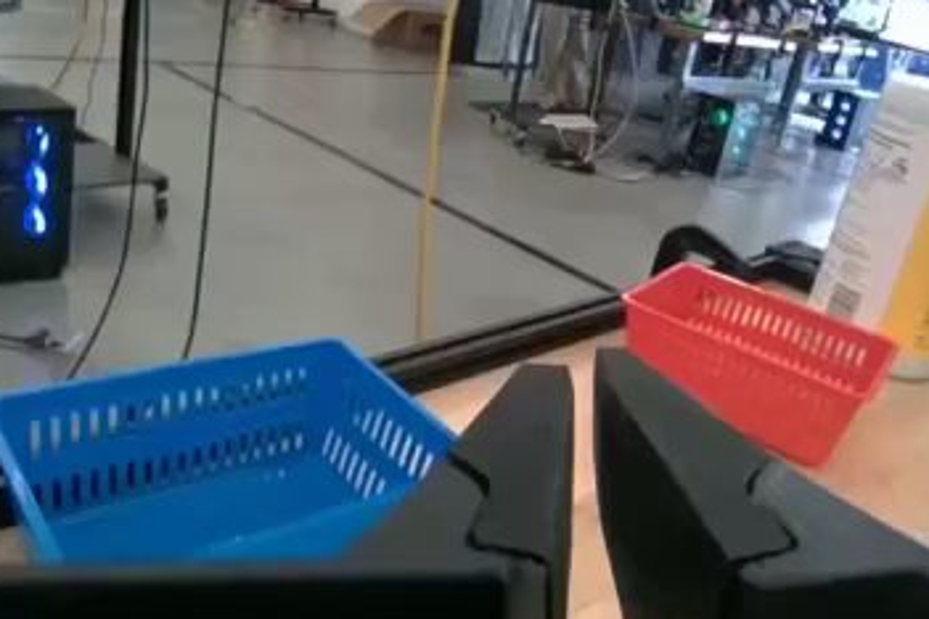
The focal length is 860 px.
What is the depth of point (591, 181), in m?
4.166
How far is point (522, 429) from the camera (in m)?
0.081
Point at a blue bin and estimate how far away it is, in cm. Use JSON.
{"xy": [244, 456], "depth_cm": 37.8}
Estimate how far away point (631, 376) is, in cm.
9.6
